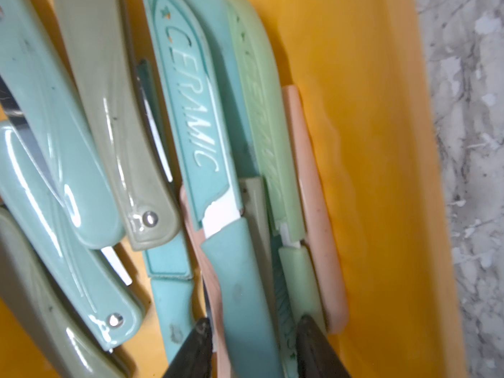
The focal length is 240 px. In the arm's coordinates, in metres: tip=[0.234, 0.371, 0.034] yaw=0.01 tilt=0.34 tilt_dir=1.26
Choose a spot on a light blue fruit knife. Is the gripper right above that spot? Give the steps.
Light blue fruit knife: at (181, 48)
Spot straight below the gripper: (250, 332)
Offset right in the picture ~ -0.024 m
Offset up in the picture ~ 0.097 m
Picture right, in the arm's axes = (cos(yaw), sin(yaw)) = (cos(0.01), sin(0.01)) = (1.000, 0.010)
Picture up, in the arm's axes = (-sin(yaw), cos(yaw)) = (-0.010, 1.000)
Move = offset right * picture right + offset up * picture up = -0.024 * (1.000, 0.010) + 0.097 * (-0.010, 1.000) = (-0.025, 0.097) m
New position = tip + move = (0.234, 0.371) + (-0.025, 0.097) = (0.209, 0.468) m
Distance to move = sqrt((-0.025)**2 + 0.097**2) = 0.100 m
Lined up (within 0.02 m)? 0.100 >= 0.02, so no
